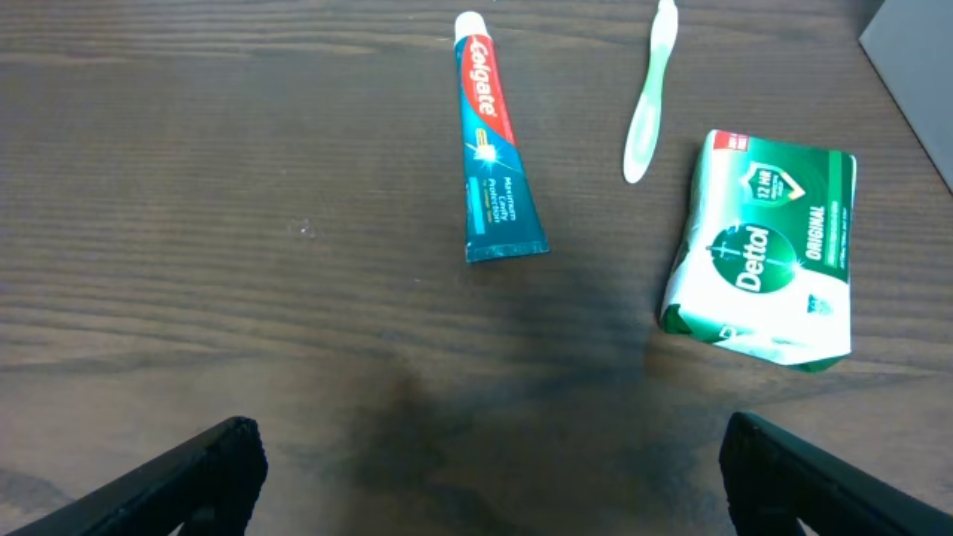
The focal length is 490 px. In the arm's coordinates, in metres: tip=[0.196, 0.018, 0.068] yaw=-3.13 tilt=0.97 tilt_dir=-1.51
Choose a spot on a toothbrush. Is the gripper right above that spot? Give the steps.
Toothbrush: at (649, 90)
Spot straight below the gripper: (493, 482)
Error right in the image ≈ 0.078 m
Error up in the image ≈ 0.176 m
Image right, in the arm's axes = (cos(yaw), sin(yaw)) = (cos(-3.13), sin(-3.13)) = (-1.000, -0.012)
Image up, in the arm's axes = (-sin(yaw), cos(yaw)) = (0.012, -1.000)
Move = error right * image right + error up * image up = 0.078 * (-1.000, -0.012) + 0.176 * (0.012, -1.000) = (-0.076, -0.177) m
Target = tip + move = (0.196, 0.018) + (-0.076, -0.177) = (0.120, -0.159) m
Distance to move = sqrt((-0.076)^2 + (-0.177)^2) = 0.193 m
Lined up (within 0.02 m)? 0.193 >= 0.02, so no
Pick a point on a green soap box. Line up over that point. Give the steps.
Green soap box: at (764, 244)
Spot straight below the gripper: (493, 482)
Error right in the image ≈ 0.095 m
Error up in the image ≈ 0.073 m
Image right, in the arm's axes = (cos(yaw), sin(yaw)) = (cos(-3.13), sin(-3.13)) = (-1.000, -0.012)
Image up, in the arm's axes = (-sin(yaw), cos(yaw)) = (0.012, -1.000)
Move = error right * image right + error up * image up = 0.095 * (-1.000, -0.012) + 0.073 * (0.012, -1.000) = (-0.094, -0.074) m
Target = tip + move = (0.196, 0.018) + (-0.094, -0.074) = (0.102, -0.056) m
Distance to move = sqrt((-0.094)^2 + (-0.074)^2) = 0.120 m
Lined up before moving (within 0.02 m)? 0.120 >= 0.02, so no
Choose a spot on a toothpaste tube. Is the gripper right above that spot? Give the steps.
Toothpaste tube: at (495, 142)
Spot straight below the gripper: (493, 482)
Error right in the image ≈ 0.002 m
Error up in the image ≈ 0.138 m
Image right, in the arm's axes = (cos(yaw), sin(yaw)) = (cos(-3.13), sin(-3.13)) = (-1.000, -0.012)
Image up, in the arm's axes = (-sin(yaw), cos(yaw)) = (0.012, -1.000)
Move = error right * image right + error up * image up = 0.002 * (-1.000, -0.012) + 0.138 * (0.012, -1.000) = (0.000, -0.138) m
Target = tip + move = (0.196, 0.018) + (0.000, -0.138) = (0.196, -0.120) m
Distance to move = sqrt(0.000^2 + (-0.138)^2) = 0.138 m
Lined up (within 0.02 m)? 0.138 >= 0.02, so no
